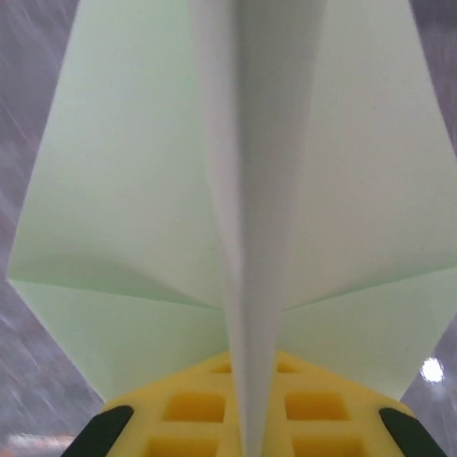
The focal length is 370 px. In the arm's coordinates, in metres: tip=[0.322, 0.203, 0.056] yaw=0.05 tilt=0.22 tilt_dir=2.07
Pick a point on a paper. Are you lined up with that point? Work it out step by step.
Paper: pixel (247, 162)
Where the gripper would land: (269, 290)
Gap right in the picture: about -0.003 m
Gap up in the picture: about 0.049 m
Picture right, in the arm's axes = (cos(yaw), sin(yaw)) = (cos(0.05), sin(0.05)) = (0.999, 0.050)
Picture up, in the arm's axes = (-sin(yaw), cos(yaw)) = (-0.050, 0.999)
Move = gap right * picture right + gap up * picture up = -0.003 * (0.999, 0.050) + 0.049 * (-0.050, 0.999) = (-0.005, 0.049) m
Goal = tip + move = (0.322, 0.203) + (-0.005, 0.049) = (0.317, 0.252) m
Distance to move = sqrt((-0.005)^2 + 0.049^2) = 0.049 m
Lined up (within 0.02 m)? 0.049 >= 0.02, so no
